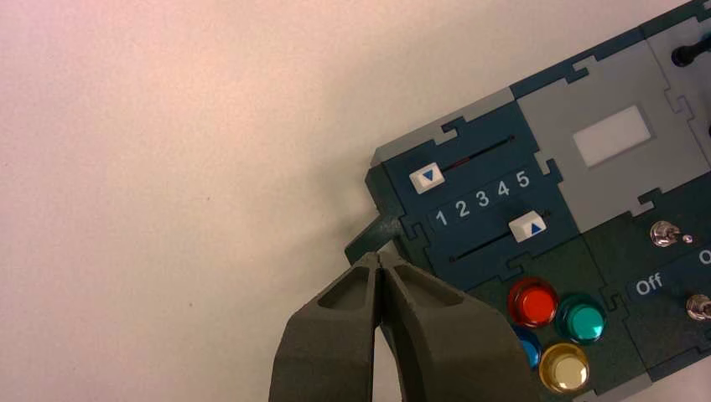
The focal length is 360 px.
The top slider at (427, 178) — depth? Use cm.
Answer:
22.3 centimeters
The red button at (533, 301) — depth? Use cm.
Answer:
22.7 centimeters
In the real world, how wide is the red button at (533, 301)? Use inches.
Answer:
1.2 inches
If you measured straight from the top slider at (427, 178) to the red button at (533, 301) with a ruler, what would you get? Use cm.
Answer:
10.3 centimeters
